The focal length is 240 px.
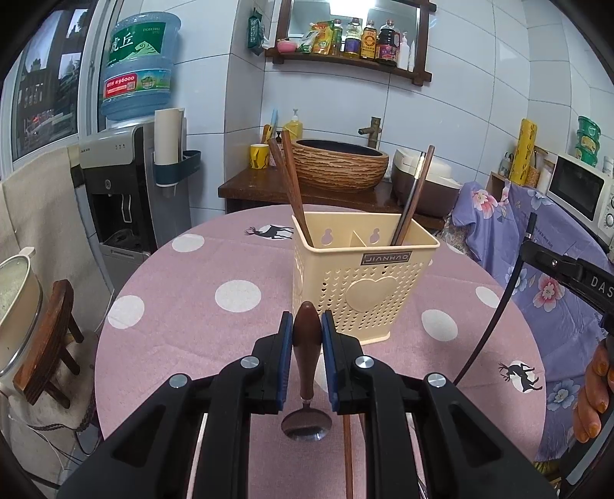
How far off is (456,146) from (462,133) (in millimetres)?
83

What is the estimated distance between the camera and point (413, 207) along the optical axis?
25.0cm

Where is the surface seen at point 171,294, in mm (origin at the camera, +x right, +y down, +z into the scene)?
(-211, 57, 319)

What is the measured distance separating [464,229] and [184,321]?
0.846 metres

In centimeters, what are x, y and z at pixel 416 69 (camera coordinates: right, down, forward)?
(49.7, -85.2, 72.1)

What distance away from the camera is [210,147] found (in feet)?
2.372

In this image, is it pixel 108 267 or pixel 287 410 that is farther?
pixel 108 267

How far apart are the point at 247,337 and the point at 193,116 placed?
2.564ft

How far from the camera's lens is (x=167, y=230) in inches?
28.74

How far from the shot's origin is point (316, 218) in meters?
0.239

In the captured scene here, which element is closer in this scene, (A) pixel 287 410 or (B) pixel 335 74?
(A) pixel 287 410

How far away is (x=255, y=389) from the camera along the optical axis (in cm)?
6.6

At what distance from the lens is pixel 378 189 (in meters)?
0.875

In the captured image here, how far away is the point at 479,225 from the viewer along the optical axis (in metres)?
0.653

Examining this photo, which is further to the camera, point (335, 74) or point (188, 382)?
point (335, 74)

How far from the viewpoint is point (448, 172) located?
0.608 m

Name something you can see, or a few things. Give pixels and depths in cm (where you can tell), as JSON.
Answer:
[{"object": "cream perforated plastic utensil caddy", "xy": [363, 284], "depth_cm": 21.4}, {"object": "upright wooden-handled metal spoon", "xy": [306, 377]}]

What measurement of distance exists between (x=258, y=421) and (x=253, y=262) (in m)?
0.274
